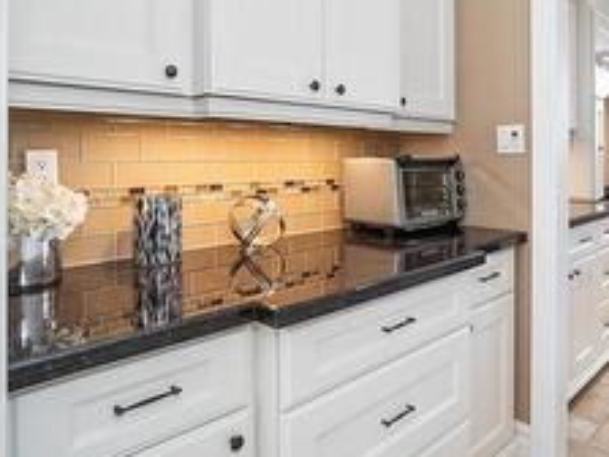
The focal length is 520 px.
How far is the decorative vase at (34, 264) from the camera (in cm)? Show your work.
Edge pixels: (31, 235), (31, 293)
True size ≈ 13.7 cm
Size in the image = 293 − 235 = 58 px
Depth = focal length × true size / size in the image = 520 × 13.7 / 58 = 122.8 cm
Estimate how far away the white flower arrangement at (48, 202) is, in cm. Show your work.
Edge pixels: (8, 206), (89, 206)
True size ≈ 18.3 cm
Size in the image = 89 − 8 = 81 px
Depth = focal length × true size / size in the image = 520 × 18.3 / 81 = 117.5 cm
